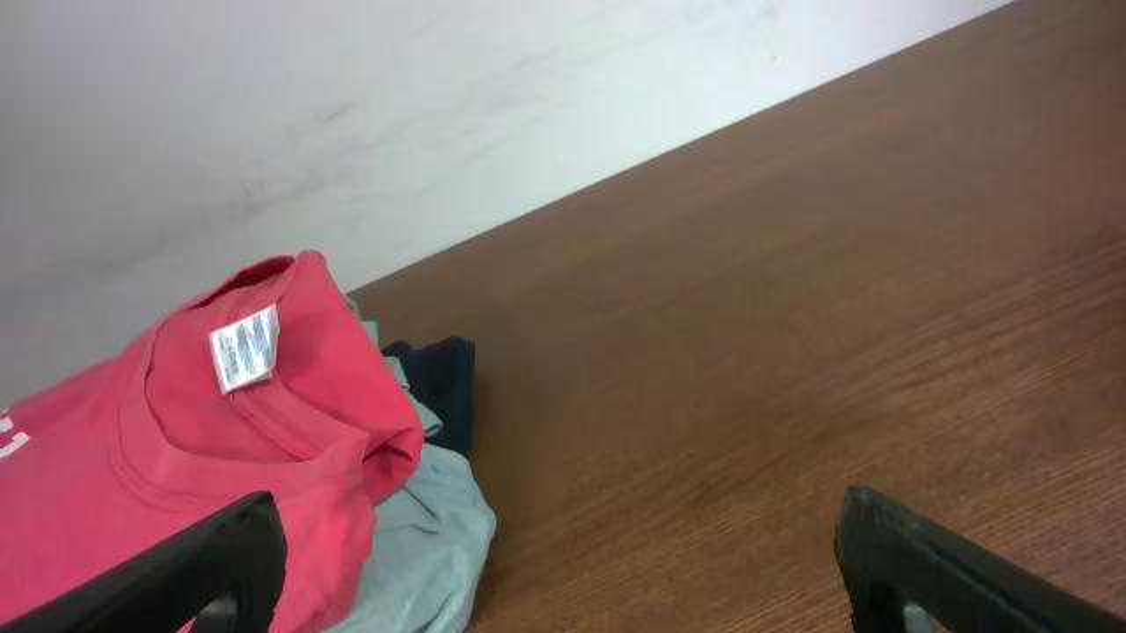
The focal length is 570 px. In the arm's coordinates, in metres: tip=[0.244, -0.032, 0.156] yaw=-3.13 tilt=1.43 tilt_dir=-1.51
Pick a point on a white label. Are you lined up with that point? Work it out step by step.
White label: at (243, 341)
Going straight down, the gripper lands: below the image
Offset right in the image ≈ -0.172 m
Offset up in the image ≈ 0.159 m
Image right, in the arm's axes = (cos(yaw), sin(yaw)) = (cos(-3.13), sin(-3.13)) = (-1.000, -0.012)
Image up, in the arm's axes = (-sin(yaw), cos(yaw)) = (0.012, -1.000)
Move = offset right × image right + offset up × image up = -0.172 × (-1.000, -0.012) + 0.159 × (0.012, -1.000) = (0.174, -0.157) m
New position = tip + move = (0.244, -0.032) + (0.174, -0.157) = (0.418, -0.189) m
Length of the move = √(0.174² + (-0.157)²) = 0.234 m
Lined up (within 0.02 m)? 0.234 ≥ 0.02, so no
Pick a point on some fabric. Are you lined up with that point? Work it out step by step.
Fabric: at (146, 449)
Going straight down, the gripper lands: below the image
Offset right in the image ≈ -0.197 m
Offset up in the image ≈ 0.104 m
Image right, in the arm's axes = (cos(yaw), sin(yaw)) = (cos(-3.13), sin(-3.13)) = (-1.000, -0.012)
Image up, in the arm's axes = (-sin(yaw), cos(yaw)) = (0.012, -1.000)
Move = offset right × image right + offset up × image up = -0.197 × (-1.000, -0.012) + 0.104 × (0.012, -1.000) = (0.198, -0.102) m
New position = tip + move = (0.244, -0.032) + (0.198, -0.102) = (0.442, -0.134) m
Length of the move = √(0.198² + (-0.102)²) = 0.223 m
Lined up (within 0.02 m)? 0.223 ≥ 0.02, so no
